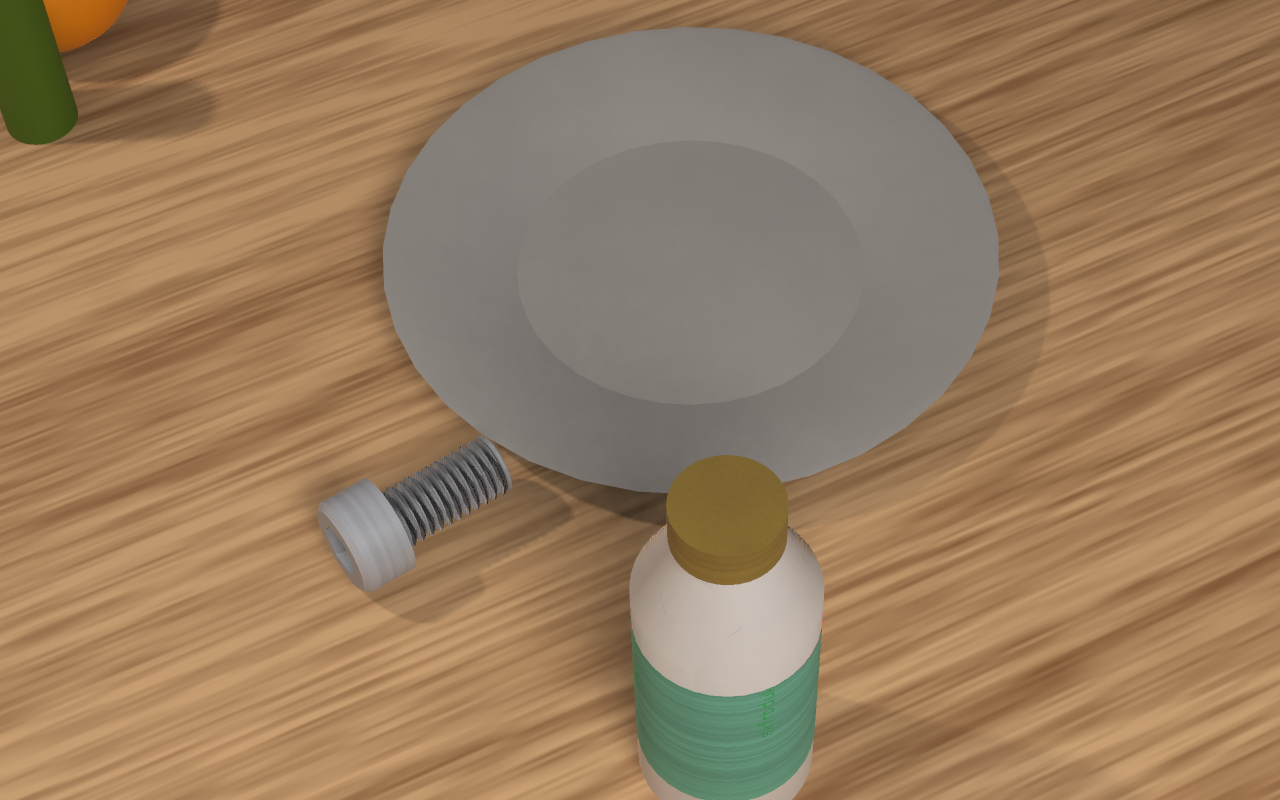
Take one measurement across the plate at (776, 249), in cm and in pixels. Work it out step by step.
Real size ≈ 20.2 cm
Edge pixels: (384, 286), (996, 229)
Size in pixels = sqrt((996 - 384)^2 + (286 - 229)^2) = 615 px
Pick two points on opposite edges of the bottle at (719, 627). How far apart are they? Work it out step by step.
Real size ≈ 4.8 cm
Edge pixels: (631, 627), (821, 627)
Size in pixels = 821 - 631 = 190 px
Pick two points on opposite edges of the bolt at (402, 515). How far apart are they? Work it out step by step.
Real size ≈ 5.9 cm
Edge pixels: (333, 554), (502, 460)
Size in pixels = sqrt((502 - 333)^2 + (554 - 460)^2) = 193 px
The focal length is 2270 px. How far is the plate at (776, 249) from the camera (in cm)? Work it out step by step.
Depth = focal length * real size / size in pixels = 2270 * 20.2 / 615 = 74.6 cm
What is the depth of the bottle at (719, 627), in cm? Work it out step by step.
Depth = focal length * real size / size in pixels = 2270 * 4.8 / 190 = 57.3 cm
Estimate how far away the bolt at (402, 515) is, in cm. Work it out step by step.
Depth = focal length * real size / size in pixels = 2270 * 5.9 / 193 = 69.4 cm
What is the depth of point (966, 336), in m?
0.721
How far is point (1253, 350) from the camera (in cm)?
73.5
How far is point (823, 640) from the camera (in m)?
0.674
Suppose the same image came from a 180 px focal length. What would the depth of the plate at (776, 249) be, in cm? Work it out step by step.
Depth = focal length * real size / size in pixels = 180 * 20.2 / 615 = 5.9 cm
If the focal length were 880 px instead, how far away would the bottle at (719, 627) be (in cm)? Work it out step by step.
Depth = focal length * real size / size in pixels = 880 * 4.8 / 190 = 22.2 cm
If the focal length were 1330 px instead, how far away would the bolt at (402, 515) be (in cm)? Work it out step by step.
Depth = focal length * real size / size in pixels = 1330 * 5.9 / 193 = 40.7 cm
